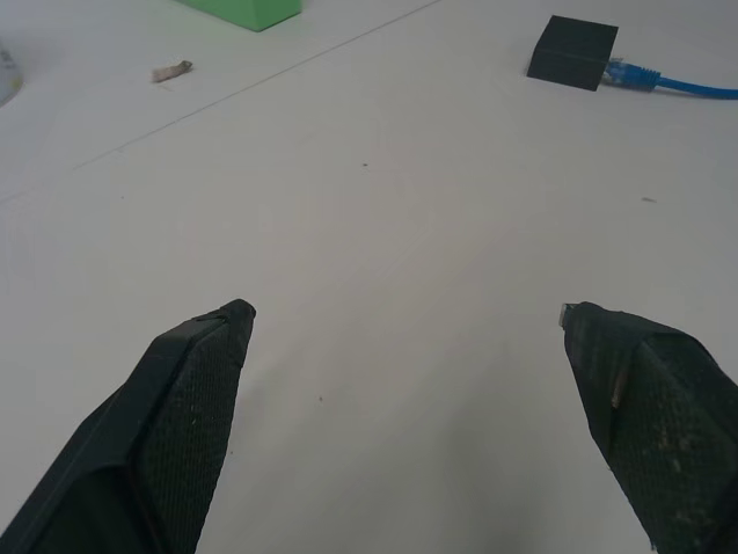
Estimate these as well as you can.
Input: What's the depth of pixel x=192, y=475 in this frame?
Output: 7.0 centimeters.
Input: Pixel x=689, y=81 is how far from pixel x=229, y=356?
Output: 33.3 centimeters.
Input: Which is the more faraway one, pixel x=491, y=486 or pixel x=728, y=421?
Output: Pixel x=491, y=486.
